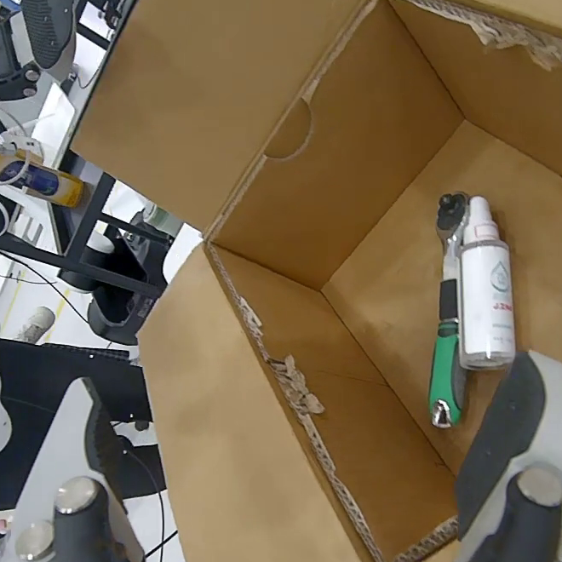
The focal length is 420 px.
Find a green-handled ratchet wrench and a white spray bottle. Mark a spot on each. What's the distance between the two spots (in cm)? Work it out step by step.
Green-handled ratchet wrench: at (447, 331), depth ≈ 34.4 cm
White spray bottle: at (487, 290), depth ≈ 31.5 cm
Gap across the image ≈ 3.9 cm
Depth gap = 34.4 − 31.5 = 2.9 cm
Total distance = √(gap across the image² + depth gap²) = √(3.9² + 2.9²) = 4.9 cm
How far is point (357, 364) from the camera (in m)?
0.383
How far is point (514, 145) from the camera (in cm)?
35.5
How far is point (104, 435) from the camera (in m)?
0.096
